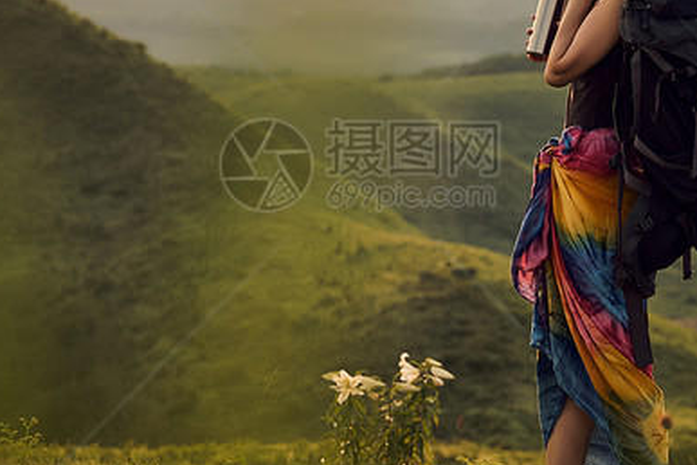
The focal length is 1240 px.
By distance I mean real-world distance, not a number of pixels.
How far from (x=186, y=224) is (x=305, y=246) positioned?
2885mm

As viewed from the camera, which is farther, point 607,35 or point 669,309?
point 669,309

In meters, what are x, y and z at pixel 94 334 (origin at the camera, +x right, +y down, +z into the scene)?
(-4.98, 1.99, 24.59)

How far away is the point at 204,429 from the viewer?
2057 cm

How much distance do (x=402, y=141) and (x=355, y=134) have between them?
18.2ft

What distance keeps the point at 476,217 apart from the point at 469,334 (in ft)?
85.4

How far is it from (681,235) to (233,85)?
213 feet

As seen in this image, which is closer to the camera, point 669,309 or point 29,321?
point 29,321

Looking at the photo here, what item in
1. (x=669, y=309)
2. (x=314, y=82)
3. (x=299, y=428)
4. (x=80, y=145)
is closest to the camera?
(x=299, y=428)

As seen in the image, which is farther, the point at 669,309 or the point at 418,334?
the point at 669,309

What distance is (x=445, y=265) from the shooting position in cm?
2527

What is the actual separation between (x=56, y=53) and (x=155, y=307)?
11.0 meters

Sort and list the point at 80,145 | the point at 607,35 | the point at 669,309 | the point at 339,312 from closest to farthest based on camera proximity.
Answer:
the point at 607,35, the point at 339,312, the point at 80,145, the point at 669,309

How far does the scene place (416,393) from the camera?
28.9 feet

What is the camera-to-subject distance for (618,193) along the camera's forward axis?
17.7 ft

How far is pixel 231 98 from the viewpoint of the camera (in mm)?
60918

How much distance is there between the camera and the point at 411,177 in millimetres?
49962

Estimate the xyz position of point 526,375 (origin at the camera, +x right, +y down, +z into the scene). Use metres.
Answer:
(3.06, 2.45, 21.48)

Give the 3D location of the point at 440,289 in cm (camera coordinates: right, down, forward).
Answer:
(176, 108, 2389)

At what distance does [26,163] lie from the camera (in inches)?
1175

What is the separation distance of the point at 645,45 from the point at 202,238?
22875 millimetres

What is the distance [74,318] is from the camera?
81.9 feet

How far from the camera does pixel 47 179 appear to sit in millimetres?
29496
